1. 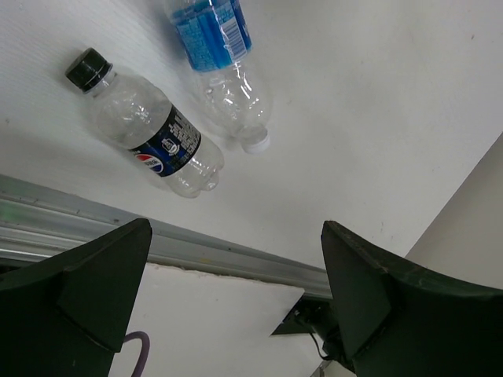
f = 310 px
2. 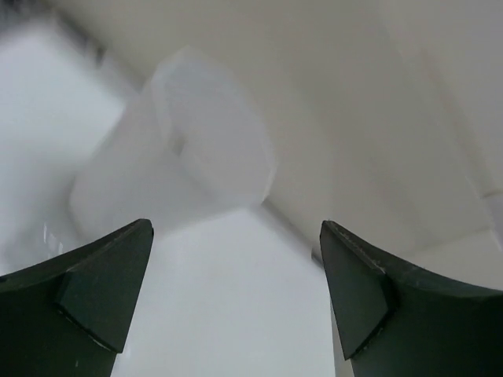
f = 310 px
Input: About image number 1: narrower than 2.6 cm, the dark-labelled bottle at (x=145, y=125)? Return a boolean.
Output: False
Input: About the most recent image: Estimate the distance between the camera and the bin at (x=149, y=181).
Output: The depth of the bin at (x=149, y=181) is 35.6 cm.
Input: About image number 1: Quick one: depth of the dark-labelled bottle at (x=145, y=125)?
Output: The z-distance from the camera to the dark-labelled bottle at (x=145, y=125) is 25.0 cm.
